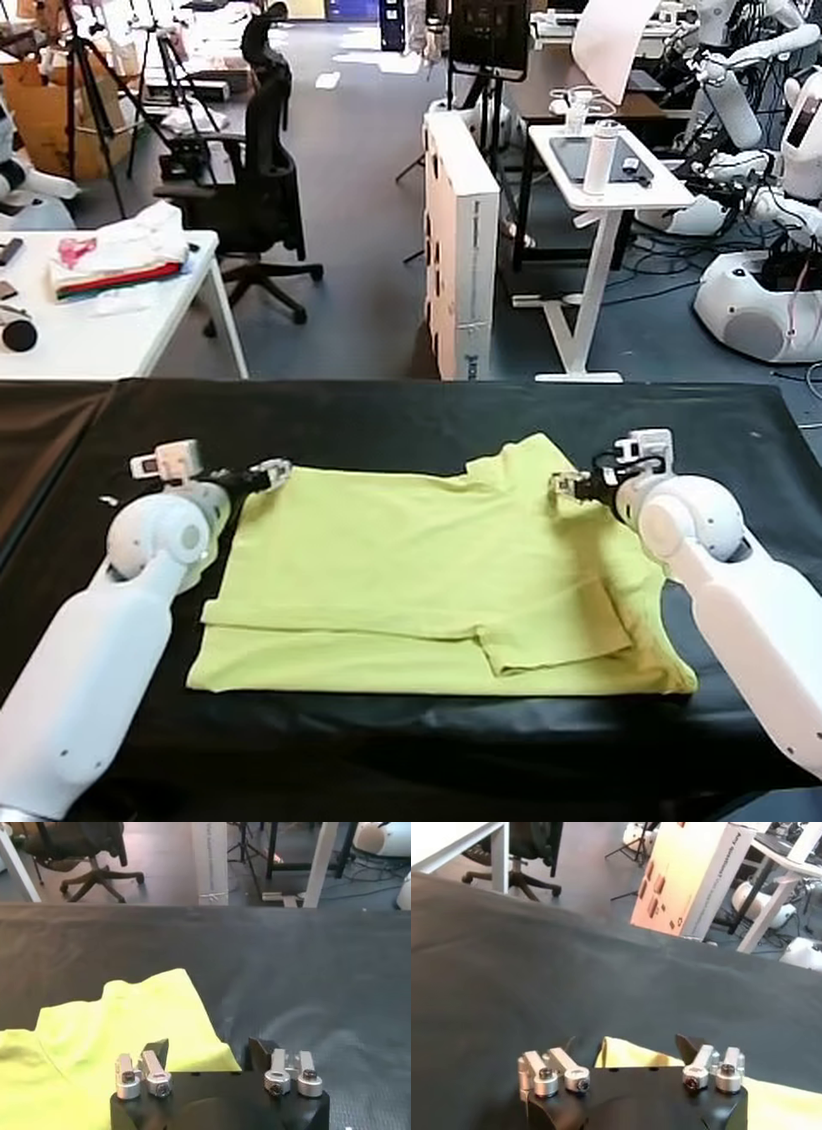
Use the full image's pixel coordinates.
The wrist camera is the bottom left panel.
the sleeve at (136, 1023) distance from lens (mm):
254
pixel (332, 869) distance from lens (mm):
2055
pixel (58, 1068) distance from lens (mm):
223
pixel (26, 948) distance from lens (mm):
342
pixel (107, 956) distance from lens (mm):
323
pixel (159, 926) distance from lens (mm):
359
